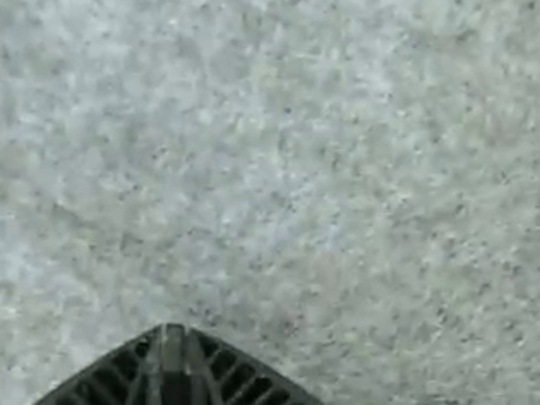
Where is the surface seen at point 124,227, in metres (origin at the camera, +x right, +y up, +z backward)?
(-0.023, -0.004, -0.121)

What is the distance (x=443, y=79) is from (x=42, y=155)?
63mm

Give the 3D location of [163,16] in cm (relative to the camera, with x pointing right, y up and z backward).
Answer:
(-1.6, 2.8, -11.7)

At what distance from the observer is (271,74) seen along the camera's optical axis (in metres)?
0.12

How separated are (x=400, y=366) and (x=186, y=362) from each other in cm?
3.6

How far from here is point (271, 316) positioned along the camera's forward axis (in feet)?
0.41

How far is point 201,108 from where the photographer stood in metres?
0.12

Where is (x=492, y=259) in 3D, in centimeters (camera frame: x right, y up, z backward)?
(3.6, -0.9, -12.9)

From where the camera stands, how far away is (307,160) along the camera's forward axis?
4.84 inches

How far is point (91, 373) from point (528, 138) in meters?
0.08

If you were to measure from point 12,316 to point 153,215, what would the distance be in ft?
0.09

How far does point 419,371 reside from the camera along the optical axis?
0.13 m

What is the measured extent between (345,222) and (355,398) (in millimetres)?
30

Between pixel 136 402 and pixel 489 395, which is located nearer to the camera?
pixel 136 402

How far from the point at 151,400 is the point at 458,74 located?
0.07 meters

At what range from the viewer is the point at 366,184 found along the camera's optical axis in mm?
124

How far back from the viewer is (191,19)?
0.387ft

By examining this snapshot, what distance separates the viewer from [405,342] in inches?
5.07

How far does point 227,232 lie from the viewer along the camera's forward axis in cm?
12.3
